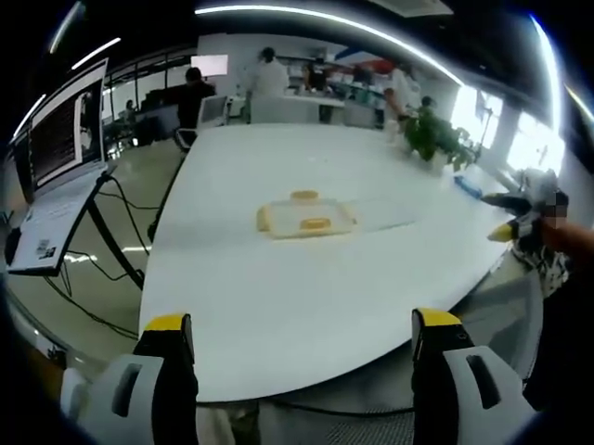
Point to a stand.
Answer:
[101, 222]

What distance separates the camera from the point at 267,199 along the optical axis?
0.45 metres

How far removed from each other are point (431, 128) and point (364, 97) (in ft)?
13.99

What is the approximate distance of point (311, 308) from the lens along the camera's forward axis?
0.864 feet

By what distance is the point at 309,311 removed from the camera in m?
0.26

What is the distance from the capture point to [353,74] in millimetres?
3858

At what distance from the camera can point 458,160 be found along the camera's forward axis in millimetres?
720

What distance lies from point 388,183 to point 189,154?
737mm

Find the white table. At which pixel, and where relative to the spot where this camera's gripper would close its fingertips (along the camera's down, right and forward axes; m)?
(306, 297), offset (0.060, 0.008, 0.153)

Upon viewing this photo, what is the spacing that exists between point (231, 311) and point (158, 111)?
14.400ft

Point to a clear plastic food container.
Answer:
[304,219]

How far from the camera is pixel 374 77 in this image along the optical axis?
3.70 meters

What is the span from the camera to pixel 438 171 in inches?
29.51

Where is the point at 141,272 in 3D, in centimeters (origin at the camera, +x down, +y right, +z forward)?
(19.7, -64.1, 56.8)

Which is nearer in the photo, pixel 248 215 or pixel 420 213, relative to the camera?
pixel 248 215

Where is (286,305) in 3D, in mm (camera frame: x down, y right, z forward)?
(119, -24, 263)

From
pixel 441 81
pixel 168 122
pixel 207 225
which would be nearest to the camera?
pixel 207 225

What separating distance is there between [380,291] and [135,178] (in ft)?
9.88

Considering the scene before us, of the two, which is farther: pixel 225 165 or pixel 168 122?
pixel 168 122

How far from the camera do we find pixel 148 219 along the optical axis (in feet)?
4.75
